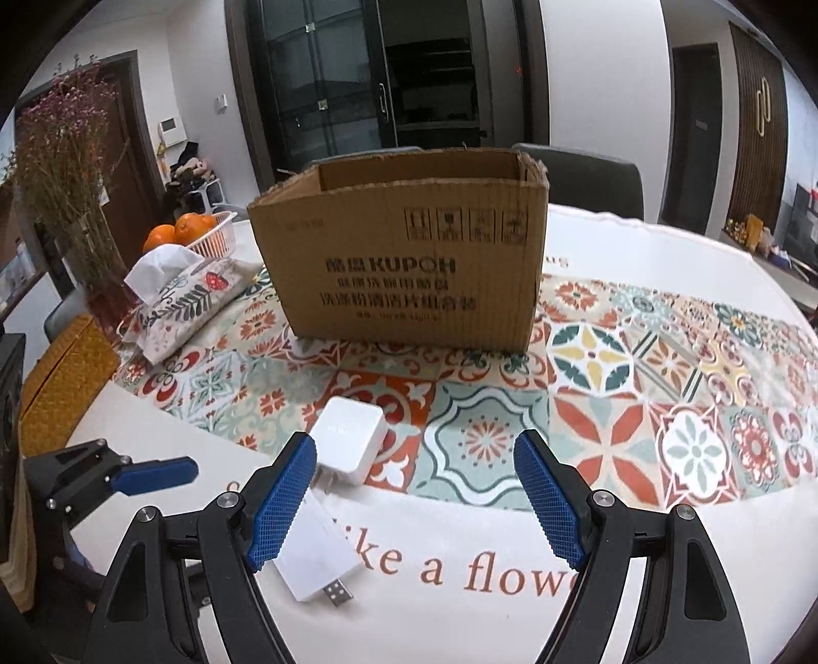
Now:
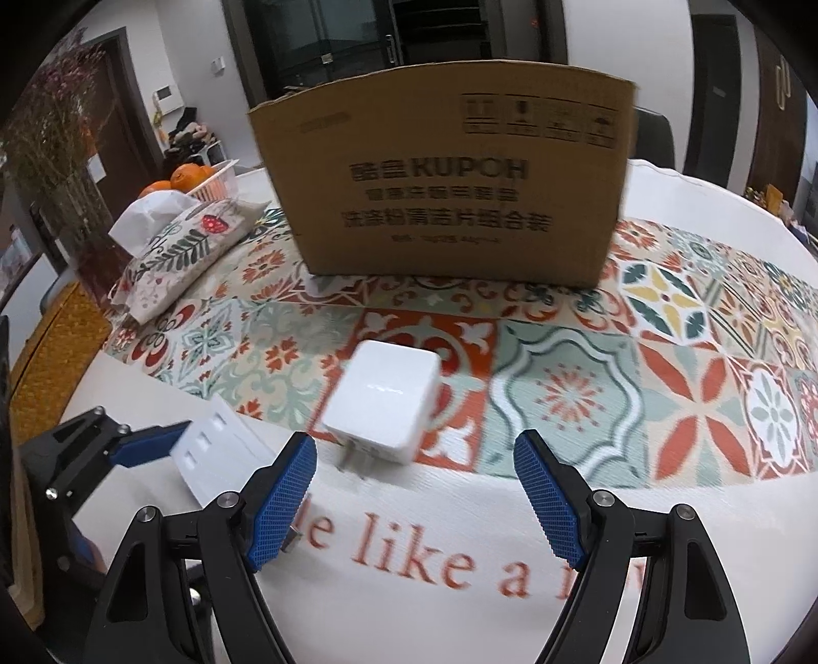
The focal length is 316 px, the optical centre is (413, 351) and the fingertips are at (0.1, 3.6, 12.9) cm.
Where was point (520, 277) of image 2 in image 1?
[459, 344]
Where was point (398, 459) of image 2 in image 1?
[352, 482]
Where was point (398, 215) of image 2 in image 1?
[361, 298]
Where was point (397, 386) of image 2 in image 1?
[353, 430]
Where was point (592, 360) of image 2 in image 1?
[509, 412]
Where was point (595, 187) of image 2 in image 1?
[512, 276]
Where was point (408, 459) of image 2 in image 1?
[359, 482]
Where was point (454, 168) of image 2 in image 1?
[401, 265]
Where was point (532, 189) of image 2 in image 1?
[461, 279]
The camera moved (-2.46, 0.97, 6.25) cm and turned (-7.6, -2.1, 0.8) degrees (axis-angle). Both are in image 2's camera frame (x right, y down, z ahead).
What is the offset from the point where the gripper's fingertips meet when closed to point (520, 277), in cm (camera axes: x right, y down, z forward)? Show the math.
Match in image 1: (459, 344)
Lens distortion: too large to triangulate
Depth ≈ 20.6 cm
Right of the camera ≈ 7.4 cm
Down from the camera ≈ -5.2 cm
Offset = (right, down, depth) - fingertips = (7.4, -5.2, 20.6) - (0.1, 3.6, 12.9) = (7.3, -8.8, 7.7) cm
Between the fingers? no
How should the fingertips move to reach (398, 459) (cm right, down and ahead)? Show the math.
Match in image 1: (352, 482)
Lens distortion: too large to triangulate
Depth ≈ 13.7 cm
Right of the camera ≈ -0.7 cm
Down from the camera ≈ 4.9 cm
Offset = (right, down, depth) - fingertips = (-0.7, 4.9, 13.7) - (0.1, 3.6, 12.9) = (-0.8, 1.3, 0.8) cm
Between the fingers? maybe
